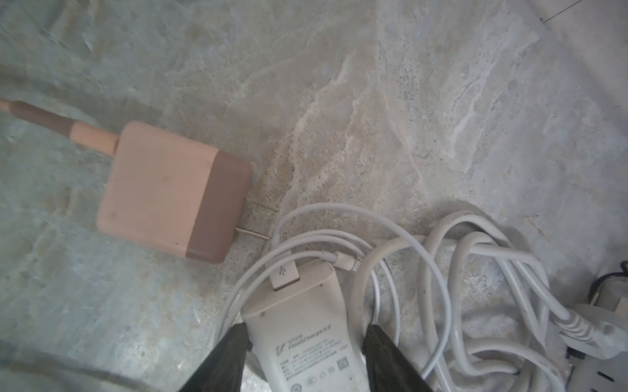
- the spot at pixel column 286, row 281 range from camera (meters): 0.102
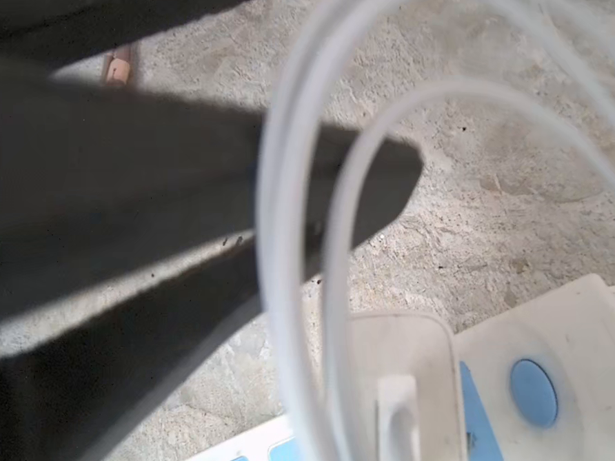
- the spot at pixel column 11, row 41 range from camera (meters): 0.099
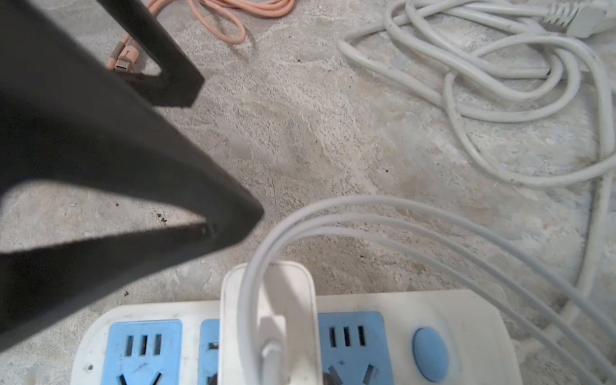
- the spot at pixel column 398, row 382 range from camera (meters): 0.125
